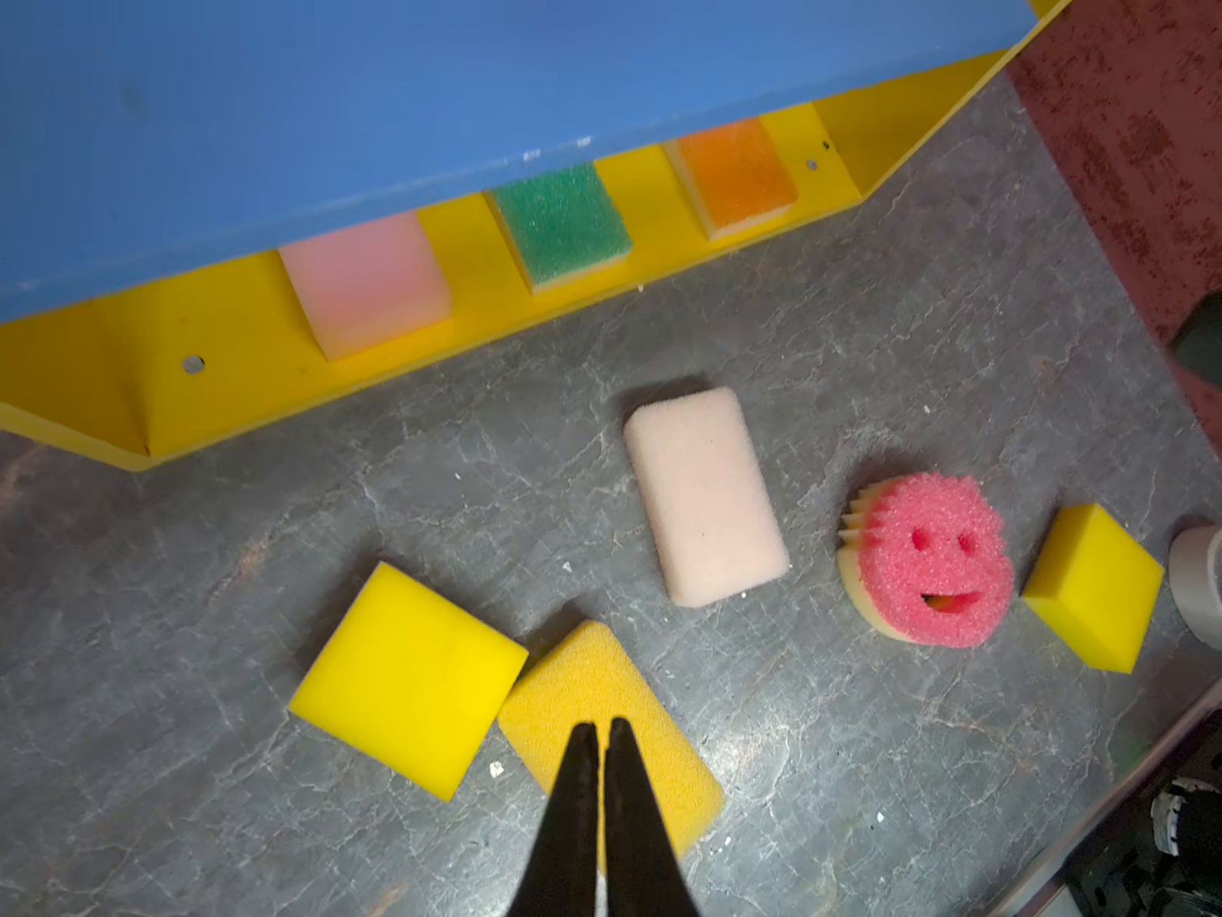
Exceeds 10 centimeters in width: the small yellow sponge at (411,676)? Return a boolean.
False

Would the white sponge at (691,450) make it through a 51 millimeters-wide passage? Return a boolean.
False

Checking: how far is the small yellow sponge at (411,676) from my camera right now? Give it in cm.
About 24.3 centimeters

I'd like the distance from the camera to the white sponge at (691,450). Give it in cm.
About 30.5 centimeters

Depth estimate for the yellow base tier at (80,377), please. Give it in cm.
About 22.4 centimeters

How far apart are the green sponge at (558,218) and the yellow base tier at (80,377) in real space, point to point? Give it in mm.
About 241 millimeters

